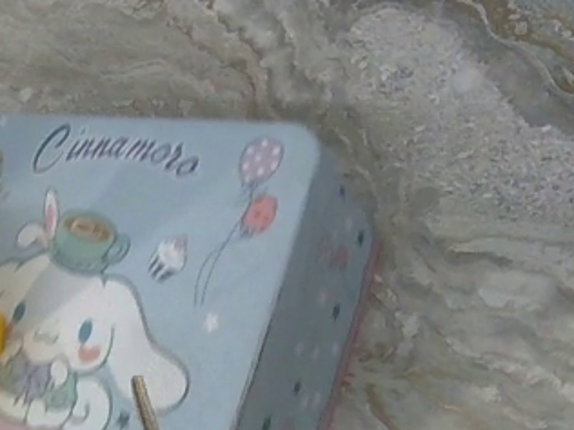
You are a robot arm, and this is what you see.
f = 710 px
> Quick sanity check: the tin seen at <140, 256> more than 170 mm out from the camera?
Yep
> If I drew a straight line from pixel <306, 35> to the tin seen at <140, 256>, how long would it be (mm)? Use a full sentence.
The distance separating pixel <306, 35> and the tin seen at <140, 256> is roughly 162 mm.
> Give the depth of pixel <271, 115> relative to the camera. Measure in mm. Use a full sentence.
From the lens, pixel <271, 115> is about 340 mm away.
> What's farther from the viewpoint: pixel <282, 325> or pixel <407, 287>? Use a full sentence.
Of pixel <282, 325> and pixel <407, 287>, the one farther from the camera is pixel <407, 287>.
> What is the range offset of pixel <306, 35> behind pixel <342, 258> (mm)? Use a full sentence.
The depth gap between pixel <342, 258> and the farther pixel <306, 35> is 98 mm.
